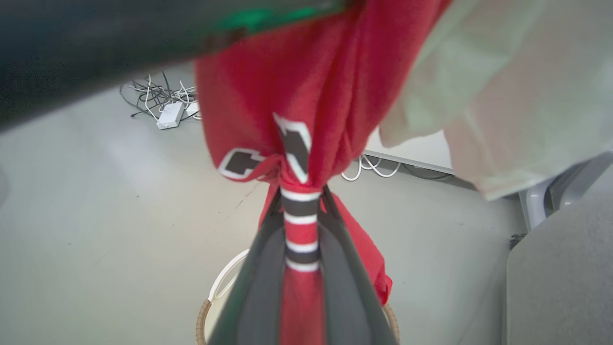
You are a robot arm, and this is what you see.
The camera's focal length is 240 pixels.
> Distance of the surface at (x=430, y=248) from the lens? Answer in m.
around 0.587 m
> distance from camera to the surface at (x=51, y=250)? Answer in m.
around 0.667 m
> What is the distance between the camera and the surface at (x=472, y=233)? Answer in m.
around 0.606 m
> More than 3 m between the camera and the surface at (x=150, y=94)? Reply YES or NO.
NO
> Depth estimate for the surface at (x=419, y=170), please. Answer in m.
around 0.779 m
> How far does the surface at (x=115, y=116) lie from the point of view of this shot? Answer in m.
around 1.265 m
